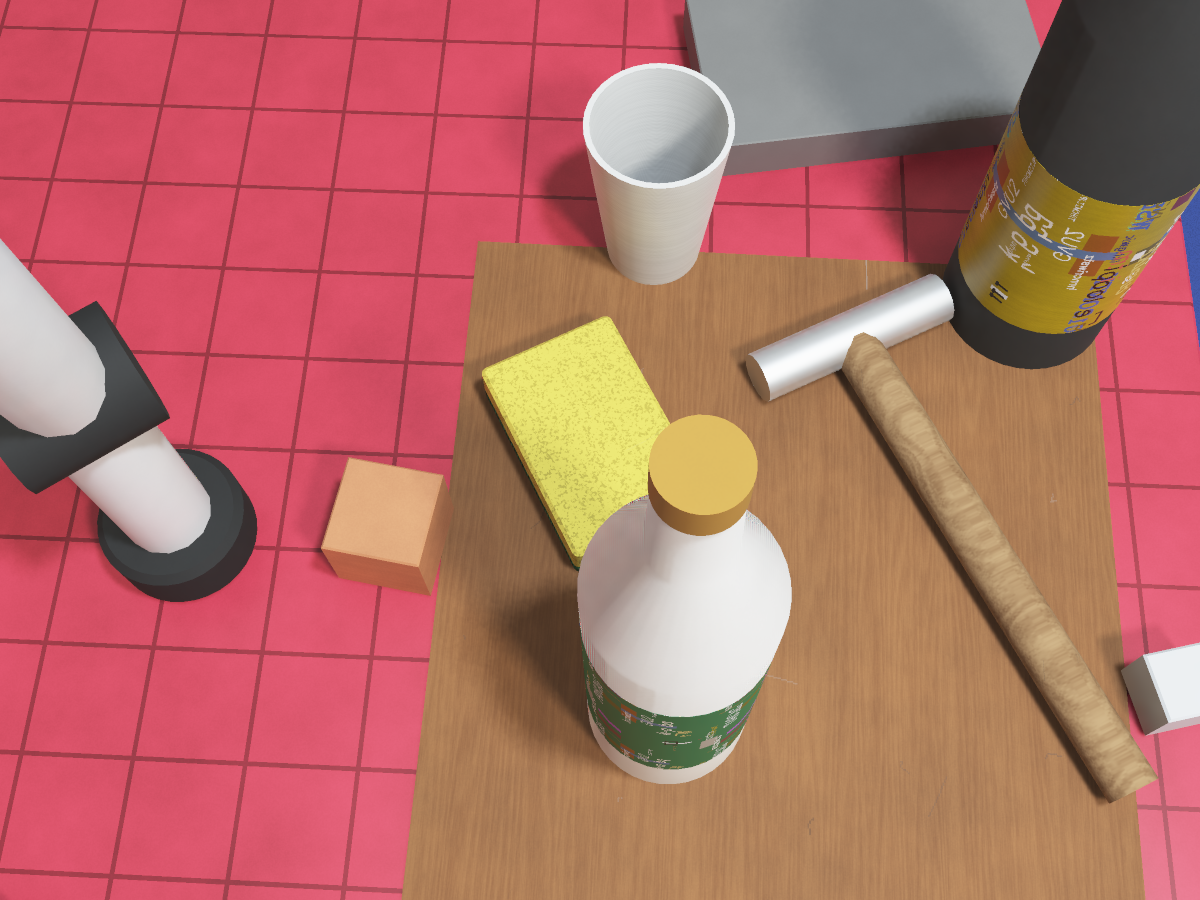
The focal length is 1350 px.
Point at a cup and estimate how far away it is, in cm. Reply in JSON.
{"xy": [657, 146], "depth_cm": 71.2}
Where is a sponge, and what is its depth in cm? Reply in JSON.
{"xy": [578, 426], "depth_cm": 67.7}
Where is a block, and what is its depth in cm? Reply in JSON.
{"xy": [388, 526], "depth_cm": 63.5}
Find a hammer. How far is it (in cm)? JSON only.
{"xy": [957, 509], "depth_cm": 65.9}
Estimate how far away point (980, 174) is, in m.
0.77
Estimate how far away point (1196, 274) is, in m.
1.76
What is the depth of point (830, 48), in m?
0.77
